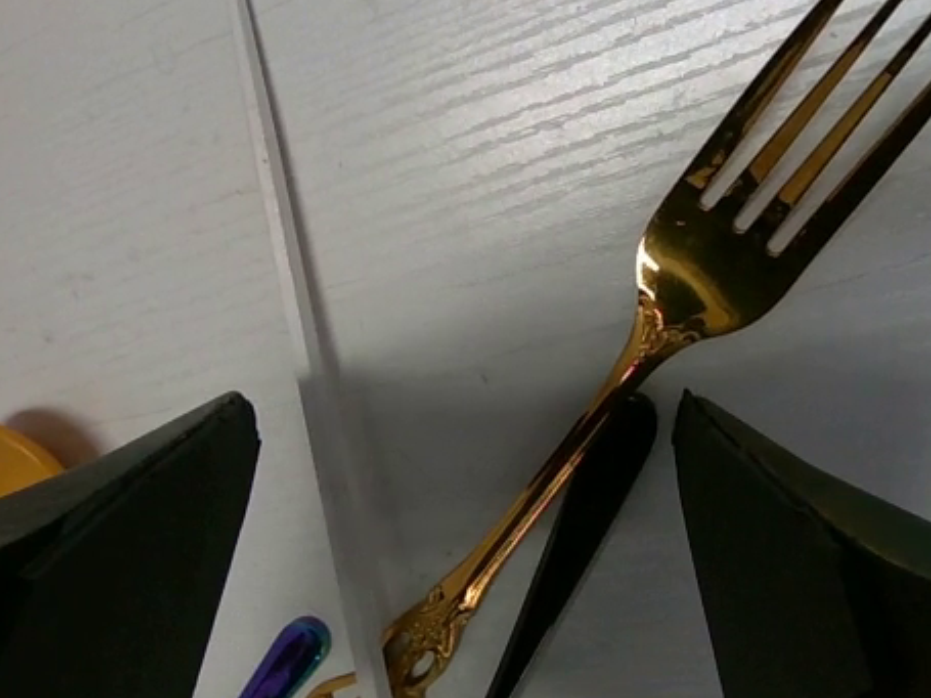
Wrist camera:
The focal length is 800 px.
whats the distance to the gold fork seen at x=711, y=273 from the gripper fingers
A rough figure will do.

Approximately 5 centimetres

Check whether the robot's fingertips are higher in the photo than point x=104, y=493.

Yes

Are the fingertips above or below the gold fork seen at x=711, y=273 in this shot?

Below

